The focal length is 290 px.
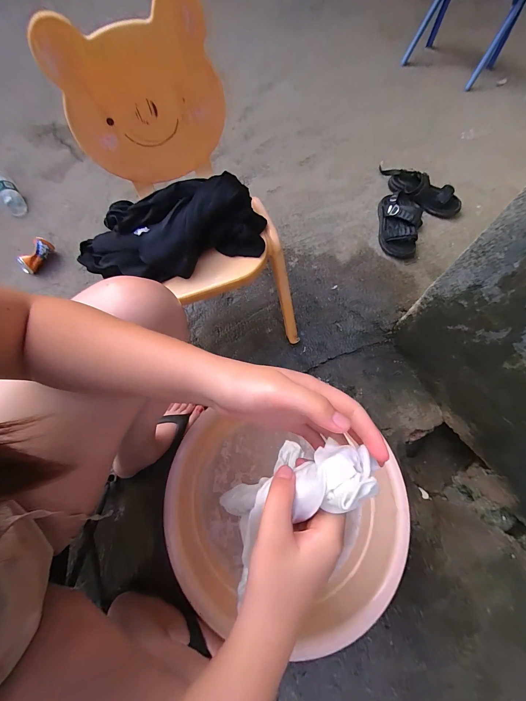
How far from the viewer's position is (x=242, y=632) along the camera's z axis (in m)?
0.195

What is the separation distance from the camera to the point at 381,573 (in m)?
0.495

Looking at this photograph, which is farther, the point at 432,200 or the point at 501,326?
the point at 432,200

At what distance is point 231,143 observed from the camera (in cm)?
101.5

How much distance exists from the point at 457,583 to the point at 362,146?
121.3cm

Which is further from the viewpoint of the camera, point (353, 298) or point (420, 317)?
point (353, 298)

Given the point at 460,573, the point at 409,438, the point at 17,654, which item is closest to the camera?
the point at 17,654

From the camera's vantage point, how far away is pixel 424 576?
0.609m

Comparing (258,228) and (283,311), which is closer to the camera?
(258,228)

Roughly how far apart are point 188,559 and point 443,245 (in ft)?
3.205

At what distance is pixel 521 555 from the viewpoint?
2.078 feet

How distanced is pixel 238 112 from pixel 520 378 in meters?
1.161

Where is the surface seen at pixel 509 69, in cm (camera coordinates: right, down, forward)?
(107.2, -122.2, 125.2)

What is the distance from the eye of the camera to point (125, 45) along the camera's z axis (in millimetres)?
426

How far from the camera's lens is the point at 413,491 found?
2.470 feet

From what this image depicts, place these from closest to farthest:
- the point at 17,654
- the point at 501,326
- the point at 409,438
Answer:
1. the point at 17,654
2. the point at 501,326
3. the point at 409,438

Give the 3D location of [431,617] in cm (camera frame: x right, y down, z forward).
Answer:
(33.4, 52.9, 57.3)

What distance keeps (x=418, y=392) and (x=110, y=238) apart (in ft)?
2.597

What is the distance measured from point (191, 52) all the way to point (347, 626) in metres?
0.927

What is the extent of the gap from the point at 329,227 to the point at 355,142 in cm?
33.9

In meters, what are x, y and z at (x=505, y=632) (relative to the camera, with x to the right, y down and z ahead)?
(0.467, 0.543, 0.557)

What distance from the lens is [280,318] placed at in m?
0.837

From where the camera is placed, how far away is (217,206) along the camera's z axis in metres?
0.487
